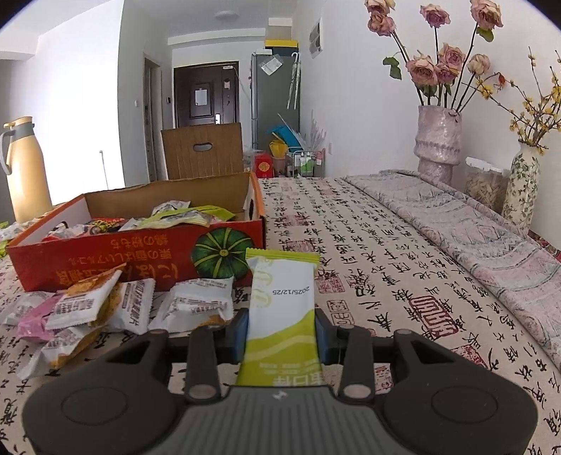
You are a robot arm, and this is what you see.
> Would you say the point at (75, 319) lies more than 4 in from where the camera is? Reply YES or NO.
YES
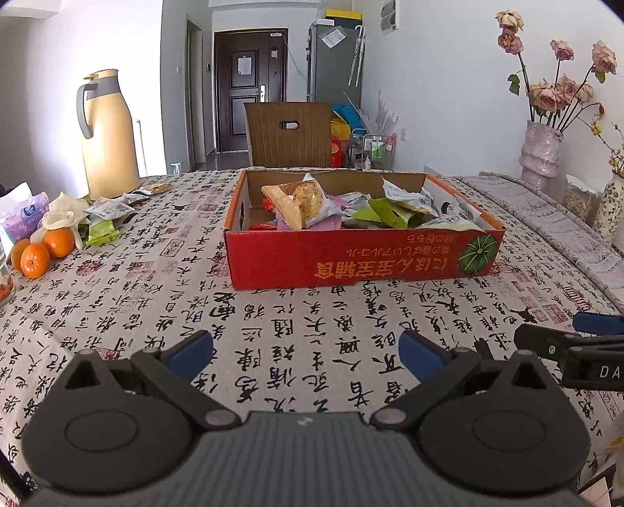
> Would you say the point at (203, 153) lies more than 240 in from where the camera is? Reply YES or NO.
NO
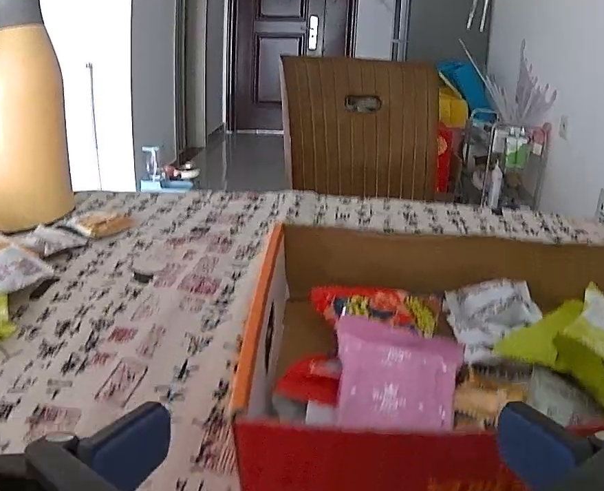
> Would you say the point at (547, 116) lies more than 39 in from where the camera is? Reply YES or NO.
YES
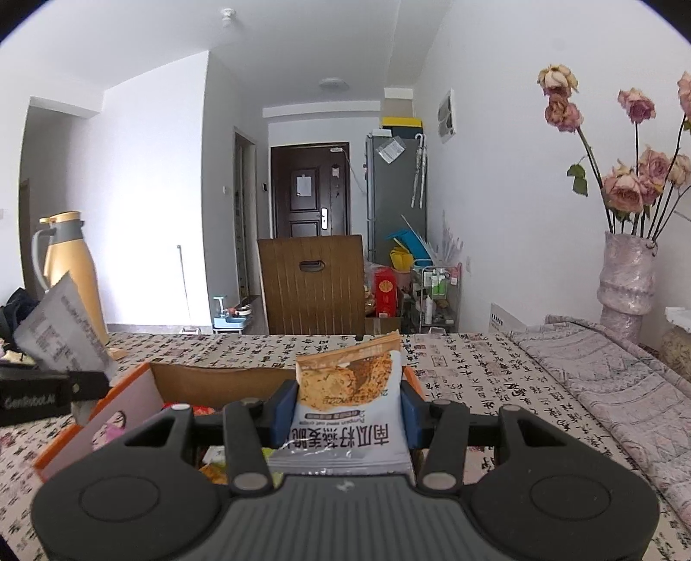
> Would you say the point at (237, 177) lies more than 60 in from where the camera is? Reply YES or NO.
YES
